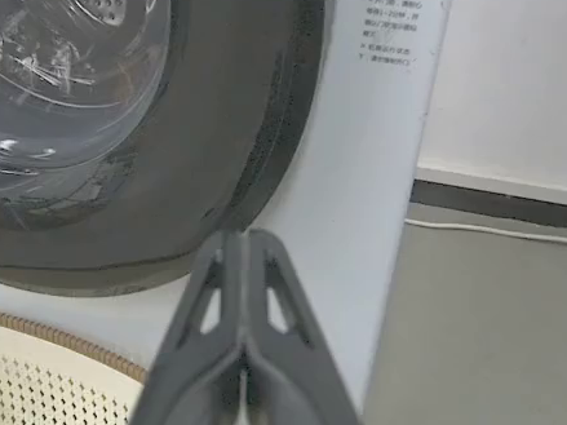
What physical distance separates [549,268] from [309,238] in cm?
59.6

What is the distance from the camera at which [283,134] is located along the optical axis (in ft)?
1.163

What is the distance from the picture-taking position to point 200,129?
380mm

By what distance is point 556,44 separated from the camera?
0.857m

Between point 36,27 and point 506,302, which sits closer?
point 36,27

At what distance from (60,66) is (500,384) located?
0.598 m

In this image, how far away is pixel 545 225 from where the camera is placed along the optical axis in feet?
3.245

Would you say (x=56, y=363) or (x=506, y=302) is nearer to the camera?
(x=56, y=363)

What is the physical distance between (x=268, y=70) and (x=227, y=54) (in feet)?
0.088

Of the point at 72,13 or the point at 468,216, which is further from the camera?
the point at 468,216

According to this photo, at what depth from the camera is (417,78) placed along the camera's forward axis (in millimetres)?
369

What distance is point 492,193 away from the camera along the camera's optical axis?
3.224ft

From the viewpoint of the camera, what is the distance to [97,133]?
47.5 cm

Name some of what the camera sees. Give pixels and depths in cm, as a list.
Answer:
- door [257,12]: 33.0 cm

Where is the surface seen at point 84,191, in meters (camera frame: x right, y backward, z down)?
(-0.142, -0.440, -0.014)

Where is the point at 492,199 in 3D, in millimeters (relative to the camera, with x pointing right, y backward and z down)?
(315, -988, -19)

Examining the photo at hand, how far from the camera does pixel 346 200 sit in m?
0.428
